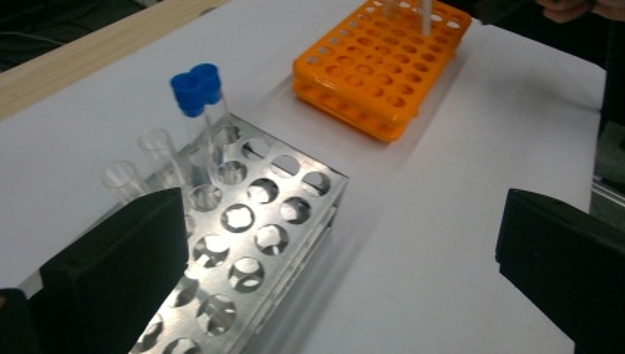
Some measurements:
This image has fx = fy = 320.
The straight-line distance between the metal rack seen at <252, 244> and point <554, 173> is 0.329 metres.
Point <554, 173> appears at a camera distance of 0.332 metres.
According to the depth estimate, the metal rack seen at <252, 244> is 0.175 metres from the camera.
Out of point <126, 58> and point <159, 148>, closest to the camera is point <159, 148>.
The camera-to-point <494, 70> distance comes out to 0.425 metres.
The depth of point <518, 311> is 0.246 metres.
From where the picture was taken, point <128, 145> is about 0.292 metres away.
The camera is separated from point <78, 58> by 0.383 metres.
